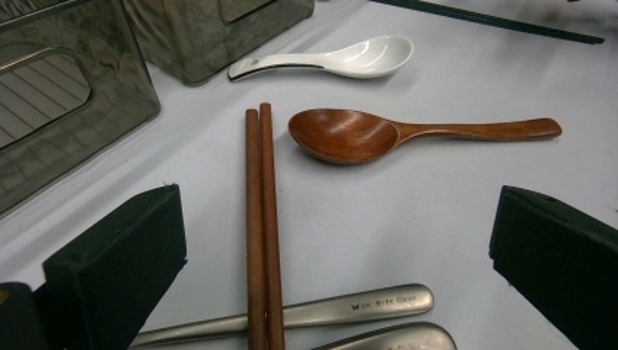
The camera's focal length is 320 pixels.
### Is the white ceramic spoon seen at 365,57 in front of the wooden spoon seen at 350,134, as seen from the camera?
No.

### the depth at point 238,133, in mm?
199 mm.

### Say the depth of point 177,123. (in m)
0.20 m.

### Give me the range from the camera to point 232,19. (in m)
0.22 m.

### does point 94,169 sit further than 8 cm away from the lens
Yes.

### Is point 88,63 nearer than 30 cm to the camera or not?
Yes.

